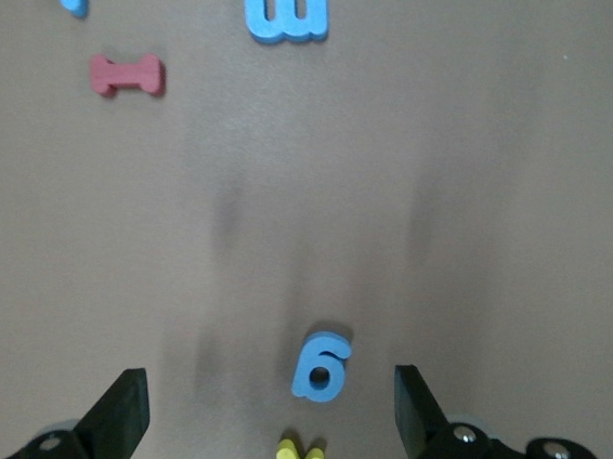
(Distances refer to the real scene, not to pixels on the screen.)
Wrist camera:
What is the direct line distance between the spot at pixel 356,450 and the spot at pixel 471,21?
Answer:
213mm.
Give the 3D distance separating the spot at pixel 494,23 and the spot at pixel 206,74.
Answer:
134mm.
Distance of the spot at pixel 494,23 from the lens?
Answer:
189mm.
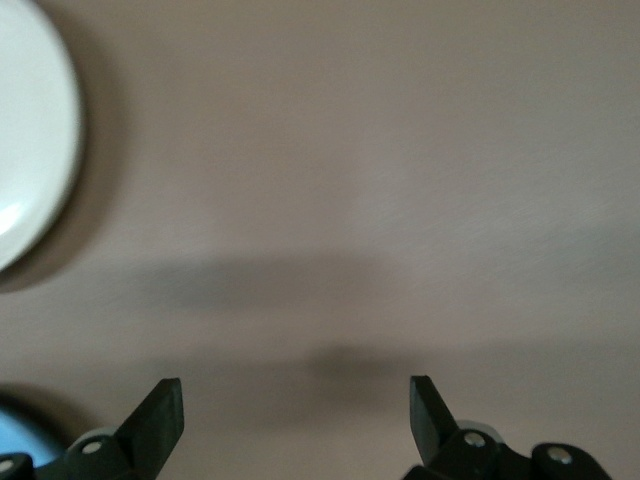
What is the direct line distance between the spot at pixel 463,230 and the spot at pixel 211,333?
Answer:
159mm.
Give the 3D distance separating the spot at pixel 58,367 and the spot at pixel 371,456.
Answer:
199mm.
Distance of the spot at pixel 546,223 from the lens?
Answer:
214mm.
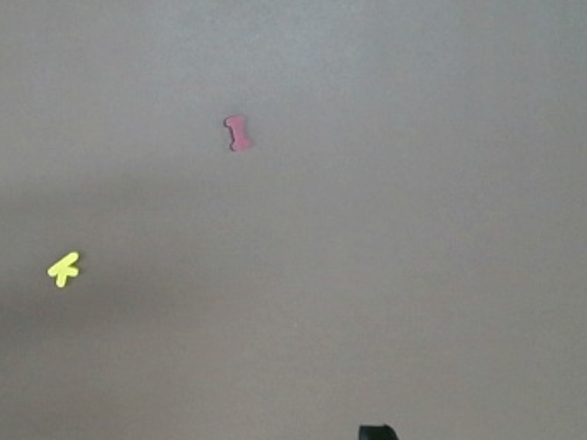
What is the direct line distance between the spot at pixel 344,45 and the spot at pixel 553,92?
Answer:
210mm.
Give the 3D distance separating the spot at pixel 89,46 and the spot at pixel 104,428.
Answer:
377mm.
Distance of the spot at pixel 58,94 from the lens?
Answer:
583mm.
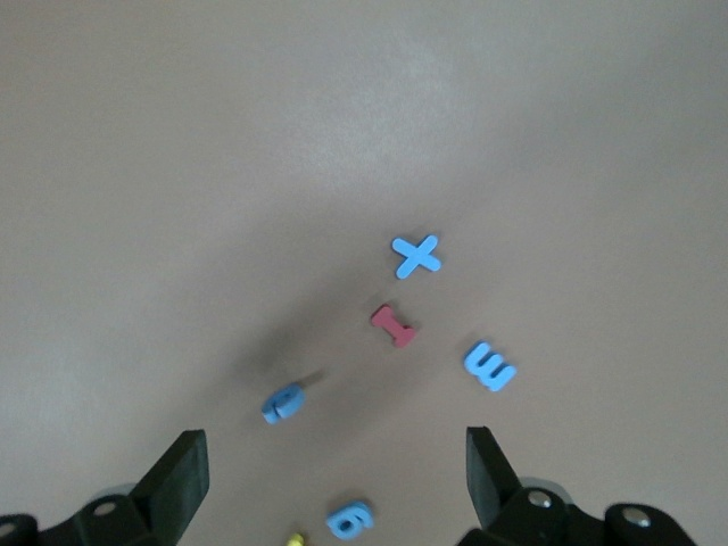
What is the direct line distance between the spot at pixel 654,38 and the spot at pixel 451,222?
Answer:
182mm.
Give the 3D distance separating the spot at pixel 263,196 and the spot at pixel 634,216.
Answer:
265mm.
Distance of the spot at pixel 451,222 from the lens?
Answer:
311mm.
